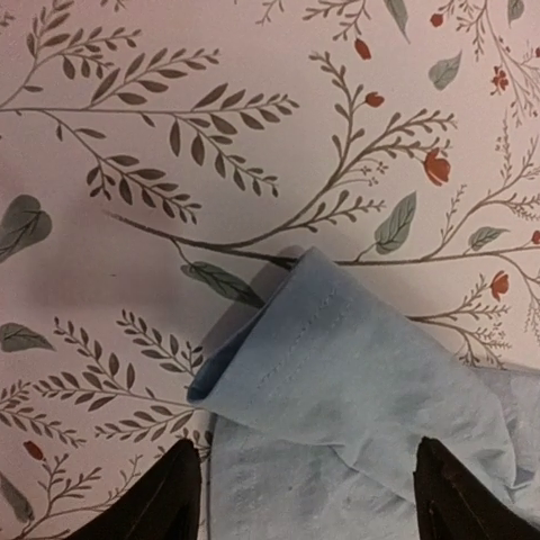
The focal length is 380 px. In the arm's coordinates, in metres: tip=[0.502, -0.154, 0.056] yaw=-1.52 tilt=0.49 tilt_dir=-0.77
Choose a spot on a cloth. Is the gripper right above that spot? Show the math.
Cloth: at (329, 388)
Spot straight below the gripper: (272, 405)
Error right in the picture ≈ 0.020 m
Error up in the picture ≈ 0.003 m
Picture right, in the arm's axes = (cos(yaw), sin(yaw)) = (cos(-1.52), sin(-1.52)) = (0.051, -0.999)
Picture up, in the arm's axes = (-sin(yaw), cos(yaw)) = (0.999, 0.051)
Move = error right × picture right + error up × picture up = 0.020 × (0.051, -0.999) + 0.003 × (0.999, 0.051) = (0.004, -0.020) m
Goal = tip + move = (0.502, -0.154) + (0.004, -0.020) = (0.506, -0.174) m
Distance to move = √(0.004² + (-0.020)²) = 0.02040 m
Lined up (within 0.02 m)? 0.02040 ≥ 0.02, so no
